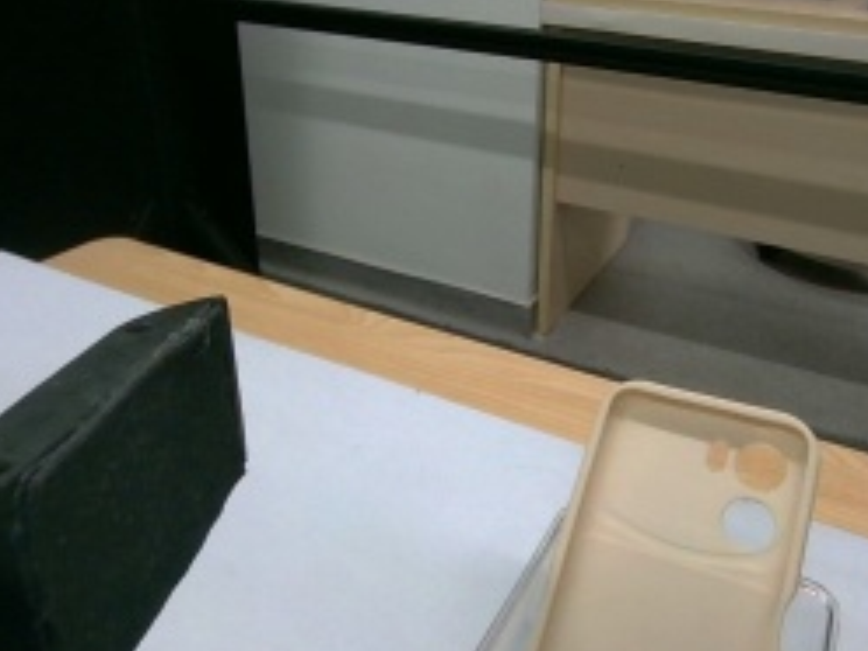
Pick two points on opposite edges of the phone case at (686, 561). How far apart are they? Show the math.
Physical span ≈ 8.0 cm
Endpoints: (563, 533), (795, 586)
Apparent span = √((795 − 563)² + (586 − 533)²) = 238 px
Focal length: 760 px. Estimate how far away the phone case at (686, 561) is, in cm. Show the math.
Distance = focal length × physical span / apparent span = 760 × 8.0 / 238 = 25.5 cm
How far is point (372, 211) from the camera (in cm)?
178.1
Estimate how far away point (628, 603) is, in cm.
26.3
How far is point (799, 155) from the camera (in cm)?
133.2
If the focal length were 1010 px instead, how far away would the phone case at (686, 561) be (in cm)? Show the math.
Distance = focal length × physical span / apparent span = 1010 × 8.0 / 238 = 33.9 cm
